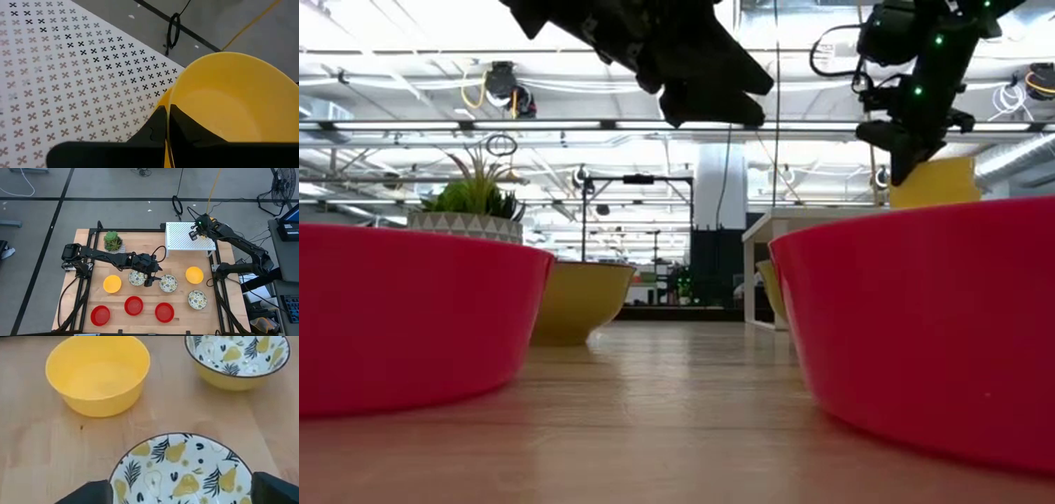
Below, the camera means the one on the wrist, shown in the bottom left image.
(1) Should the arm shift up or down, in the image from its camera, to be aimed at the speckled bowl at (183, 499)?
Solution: Go down to aim at the speckled bowl at (183, 499).
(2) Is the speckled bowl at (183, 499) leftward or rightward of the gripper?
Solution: Confirmed: right.
